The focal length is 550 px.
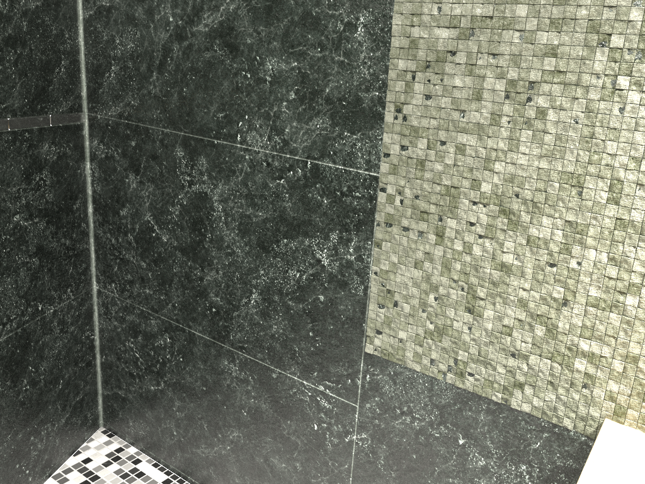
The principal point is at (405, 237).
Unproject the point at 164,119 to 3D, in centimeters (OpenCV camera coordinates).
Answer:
(-63, -31, 145)

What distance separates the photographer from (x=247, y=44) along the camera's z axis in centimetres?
126

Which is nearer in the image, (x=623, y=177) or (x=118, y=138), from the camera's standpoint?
(x=623, y=177)

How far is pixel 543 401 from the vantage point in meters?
1.05

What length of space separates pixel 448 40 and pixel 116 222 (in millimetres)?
1182

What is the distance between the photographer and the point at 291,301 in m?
1.34

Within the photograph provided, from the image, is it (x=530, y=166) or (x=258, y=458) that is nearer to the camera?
(x=530, y=166)

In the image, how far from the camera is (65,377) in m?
1.68

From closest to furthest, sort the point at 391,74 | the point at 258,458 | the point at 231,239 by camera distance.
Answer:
1. the point at 391,74
2. the point at 231,239
3. the point at 258,458

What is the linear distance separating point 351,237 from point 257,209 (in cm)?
28

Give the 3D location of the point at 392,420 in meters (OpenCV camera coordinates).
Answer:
(-0.03, 0.41, 1.25)

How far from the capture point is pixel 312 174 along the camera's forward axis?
123 cm

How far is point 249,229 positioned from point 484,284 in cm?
63

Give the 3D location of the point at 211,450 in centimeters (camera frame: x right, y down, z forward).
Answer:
(-57, 62, 162)

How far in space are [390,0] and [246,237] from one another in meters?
0.67

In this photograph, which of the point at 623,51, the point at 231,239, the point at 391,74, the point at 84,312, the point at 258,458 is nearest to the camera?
the point at 623,51

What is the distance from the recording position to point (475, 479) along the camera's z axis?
3.80ft

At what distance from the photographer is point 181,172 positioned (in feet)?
4.77

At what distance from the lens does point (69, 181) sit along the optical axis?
1.59 metres

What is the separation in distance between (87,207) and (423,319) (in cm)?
118

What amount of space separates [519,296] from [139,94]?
115 centimetres

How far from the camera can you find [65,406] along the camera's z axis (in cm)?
171
